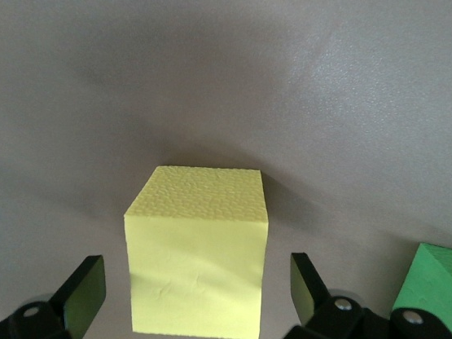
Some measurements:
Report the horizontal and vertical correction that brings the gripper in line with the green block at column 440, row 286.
right: 12.8 centimetres, down: 1.5 centimetres

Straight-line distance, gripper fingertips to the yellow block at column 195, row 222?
4.5 centimetres

